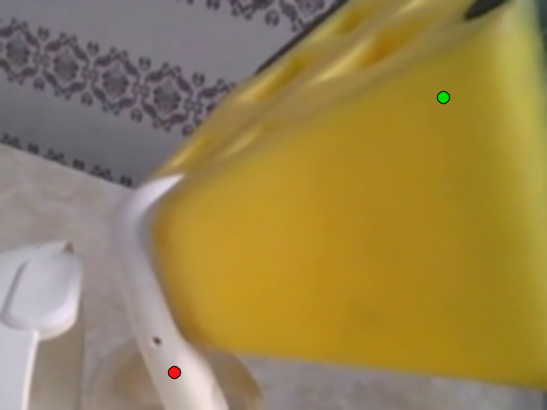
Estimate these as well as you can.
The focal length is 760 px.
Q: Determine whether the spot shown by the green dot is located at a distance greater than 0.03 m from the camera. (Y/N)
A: Y.
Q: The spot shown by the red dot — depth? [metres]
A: Around 0.073 m.
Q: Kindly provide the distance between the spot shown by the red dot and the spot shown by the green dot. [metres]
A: Around 0.035 m.
